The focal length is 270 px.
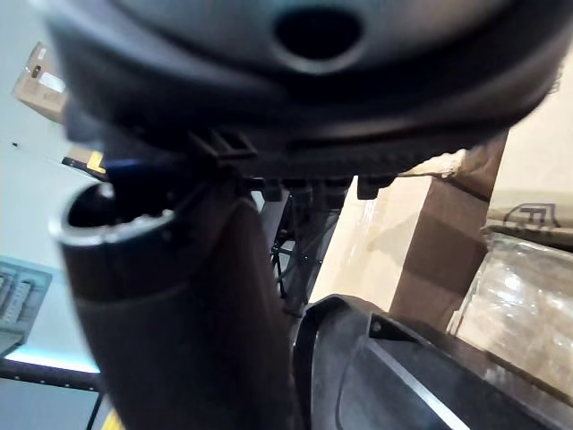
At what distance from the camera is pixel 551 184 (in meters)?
0.14

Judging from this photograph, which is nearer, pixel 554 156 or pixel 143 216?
pixel 143 216

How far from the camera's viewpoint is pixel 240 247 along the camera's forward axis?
0.06m

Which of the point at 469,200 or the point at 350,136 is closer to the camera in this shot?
the point at 350,136

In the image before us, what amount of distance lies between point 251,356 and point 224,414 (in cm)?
1.4

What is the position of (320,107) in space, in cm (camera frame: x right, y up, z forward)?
(0.6, 2.2, 5.4)

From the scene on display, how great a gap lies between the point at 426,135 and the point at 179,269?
0.194 feet

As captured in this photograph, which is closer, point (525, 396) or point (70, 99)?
point (70, 99)

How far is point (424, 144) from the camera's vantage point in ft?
0.21

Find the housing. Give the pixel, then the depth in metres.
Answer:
[402,376], 0.120 metres

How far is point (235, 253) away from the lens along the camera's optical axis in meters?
0.06

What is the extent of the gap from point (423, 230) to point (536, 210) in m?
0.06

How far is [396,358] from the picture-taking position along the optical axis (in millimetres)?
124

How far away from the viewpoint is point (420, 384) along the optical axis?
0.369 ft

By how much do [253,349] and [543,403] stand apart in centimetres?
9.9

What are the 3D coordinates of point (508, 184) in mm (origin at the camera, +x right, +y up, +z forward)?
(128, 20, 160)

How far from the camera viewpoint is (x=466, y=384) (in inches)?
3.96

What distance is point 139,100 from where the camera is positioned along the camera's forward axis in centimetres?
5.3
